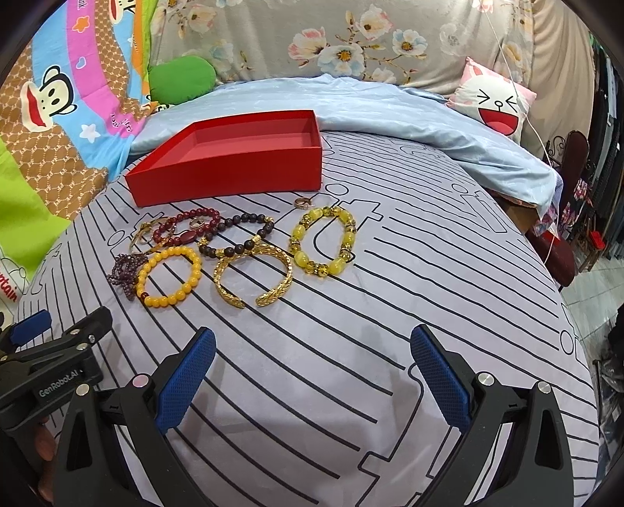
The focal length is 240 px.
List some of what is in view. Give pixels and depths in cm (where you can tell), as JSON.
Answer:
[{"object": "red box", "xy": [230, 156], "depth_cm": 21.6}, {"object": "striped bed sheet", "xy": [390, 304], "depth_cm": 15.7}, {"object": "purple bead strand", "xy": [125, 271]}]

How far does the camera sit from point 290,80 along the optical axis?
843 millimetres

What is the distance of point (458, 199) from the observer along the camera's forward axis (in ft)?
0.832

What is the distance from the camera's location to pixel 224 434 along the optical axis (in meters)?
0.098

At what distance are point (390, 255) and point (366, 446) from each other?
0.142m

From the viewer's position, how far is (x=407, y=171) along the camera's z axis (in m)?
0.302

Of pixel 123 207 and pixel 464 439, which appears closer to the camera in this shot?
pixel 464 439

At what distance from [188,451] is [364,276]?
16.4cm

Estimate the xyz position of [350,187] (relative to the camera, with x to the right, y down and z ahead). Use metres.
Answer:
(0.042, -0.086, 0.264)

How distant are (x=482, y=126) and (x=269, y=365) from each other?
1.031 metres

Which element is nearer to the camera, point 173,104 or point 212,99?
point 212,99

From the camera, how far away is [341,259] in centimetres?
17.8

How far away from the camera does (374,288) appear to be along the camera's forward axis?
167mm

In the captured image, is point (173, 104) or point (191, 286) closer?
point (191, 286)

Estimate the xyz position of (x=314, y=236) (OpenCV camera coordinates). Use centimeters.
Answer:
(0.1, -2.2, 20.5)

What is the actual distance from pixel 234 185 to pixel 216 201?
0.027 metres

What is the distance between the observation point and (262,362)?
13.0 centimetres

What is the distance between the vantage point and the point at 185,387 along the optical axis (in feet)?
0.249
